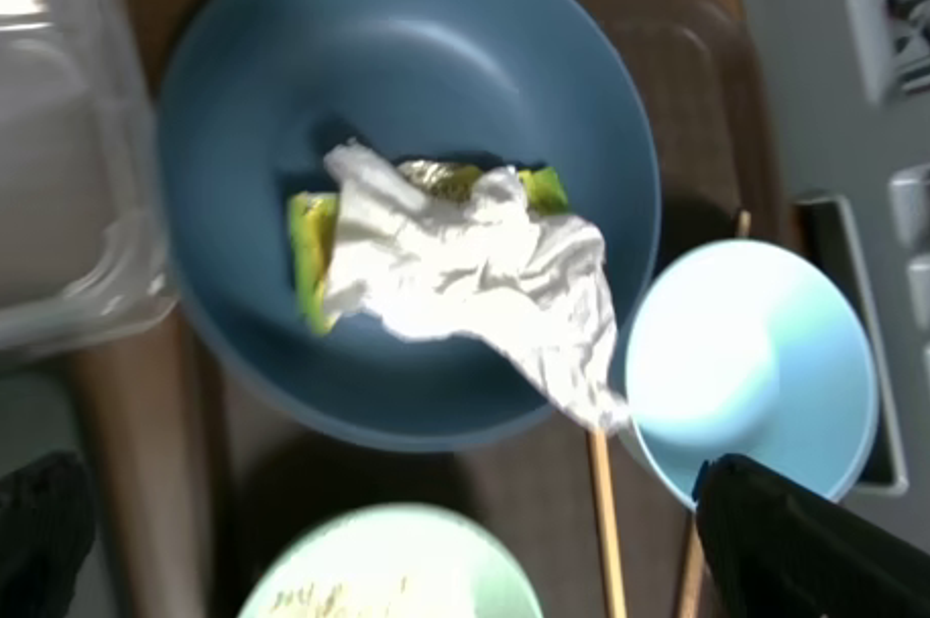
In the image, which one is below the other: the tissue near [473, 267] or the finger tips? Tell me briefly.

The finger tips appear below the tissue near [473, 267] in the image.

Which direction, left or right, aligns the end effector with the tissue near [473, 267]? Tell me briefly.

Right, I think.

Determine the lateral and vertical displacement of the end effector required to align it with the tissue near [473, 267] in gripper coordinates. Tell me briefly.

You'd move 0.031 m to the right and 0.045 m down.

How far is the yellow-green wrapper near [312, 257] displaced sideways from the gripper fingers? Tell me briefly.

0.031 m to the left or so.

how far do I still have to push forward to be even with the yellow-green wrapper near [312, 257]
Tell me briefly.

0.160 m more.

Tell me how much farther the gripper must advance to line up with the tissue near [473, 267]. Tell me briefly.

Approx. 0.159 m.

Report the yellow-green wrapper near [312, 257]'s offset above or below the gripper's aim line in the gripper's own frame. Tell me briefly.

Go 0.041 m down.

